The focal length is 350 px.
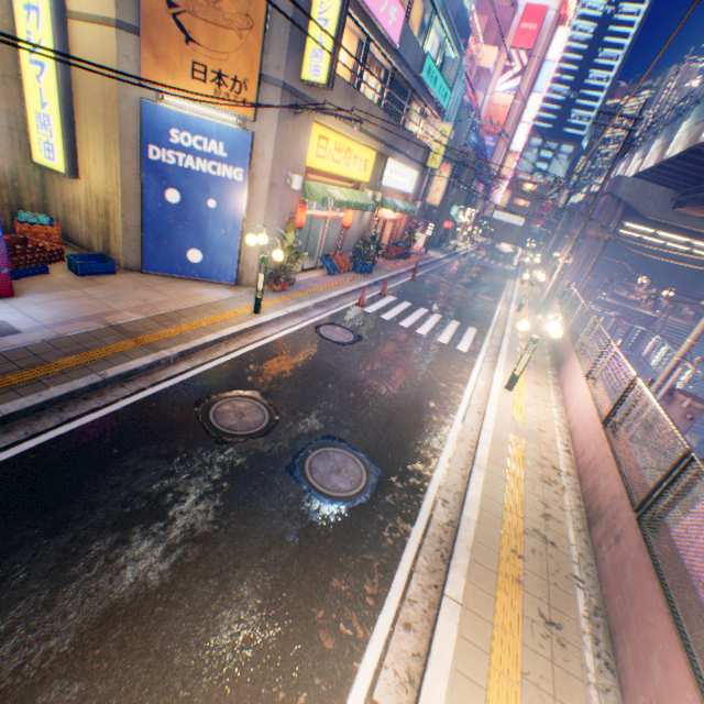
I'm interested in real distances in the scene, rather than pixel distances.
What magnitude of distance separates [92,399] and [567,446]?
9.54 meters

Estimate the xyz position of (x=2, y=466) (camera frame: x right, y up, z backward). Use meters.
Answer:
(-4.45, -1.47, -4.49)

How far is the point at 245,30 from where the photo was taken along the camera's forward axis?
8.50m

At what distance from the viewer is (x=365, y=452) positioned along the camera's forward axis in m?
6.46

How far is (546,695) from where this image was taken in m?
3.62

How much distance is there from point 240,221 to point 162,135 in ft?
8.86

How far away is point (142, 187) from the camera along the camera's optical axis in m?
9.42

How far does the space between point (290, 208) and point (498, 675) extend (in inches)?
480

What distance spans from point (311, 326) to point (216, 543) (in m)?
7.27

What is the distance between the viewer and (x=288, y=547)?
4520 mm

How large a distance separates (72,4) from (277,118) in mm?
5070

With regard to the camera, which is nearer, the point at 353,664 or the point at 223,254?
the point at 353,664

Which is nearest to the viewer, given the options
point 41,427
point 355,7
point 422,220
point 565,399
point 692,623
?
point 692,623

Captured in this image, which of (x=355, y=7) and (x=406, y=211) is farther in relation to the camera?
(x=406, y=211)

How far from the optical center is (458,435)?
7711 mm

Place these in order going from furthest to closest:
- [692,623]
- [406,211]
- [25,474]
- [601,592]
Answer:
[406,211], [601,592], [25,474], [692,623]

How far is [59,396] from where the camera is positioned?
5.53 metres

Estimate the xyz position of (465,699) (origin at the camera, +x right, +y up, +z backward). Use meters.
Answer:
(1.11, -3.37, -3.42)

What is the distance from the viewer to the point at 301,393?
7.59 m

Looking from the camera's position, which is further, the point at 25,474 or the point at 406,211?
the point at 406,211

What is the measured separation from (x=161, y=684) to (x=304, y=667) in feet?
4.22

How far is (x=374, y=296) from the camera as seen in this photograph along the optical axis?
15.4 metres

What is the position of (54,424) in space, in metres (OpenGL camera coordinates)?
(-4.44, -1.08, -5.25)
